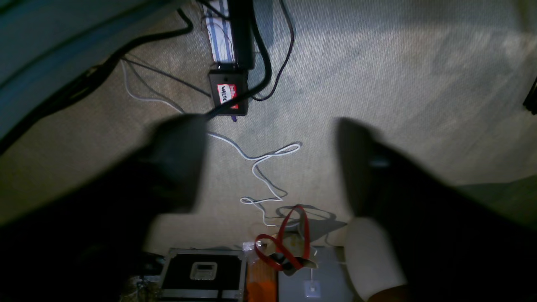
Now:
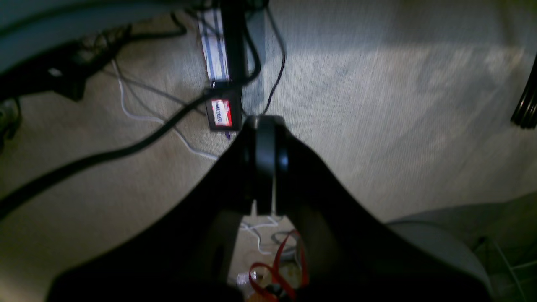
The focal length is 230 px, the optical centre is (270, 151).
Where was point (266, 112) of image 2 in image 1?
[273, 93]
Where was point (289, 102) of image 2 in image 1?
[297, 84]
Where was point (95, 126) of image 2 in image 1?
[102, 108]
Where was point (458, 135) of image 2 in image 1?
[469, 118]
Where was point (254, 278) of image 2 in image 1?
[259, 247]
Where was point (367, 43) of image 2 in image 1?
[383, 22]
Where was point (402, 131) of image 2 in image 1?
[412, 114]
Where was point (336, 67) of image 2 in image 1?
[347, 48]
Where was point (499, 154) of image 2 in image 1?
[509, 138]
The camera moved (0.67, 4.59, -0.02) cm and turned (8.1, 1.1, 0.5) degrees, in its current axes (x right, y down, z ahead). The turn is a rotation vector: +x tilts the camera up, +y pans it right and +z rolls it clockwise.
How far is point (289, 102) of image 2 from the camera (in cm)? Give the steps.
Match in image 1: (297, 84)
Lens distortion: small
Without the rotation = (297, 84) rotated by (-8.1, -1.1, -0.5) degrees = (291, 118)
Parallax in y = 118 − 102 = 16 px
Pixels from centre = 118 − 151 = -33 px
Depth = (focal length × move down − pixels from centre × move ahead) / parallax = (230 × 4.59 − (-33) × (-0.02)) / 16 = (1055.7 − 0.66) / 16 = 1055.04 / 16 = 65.9 cm
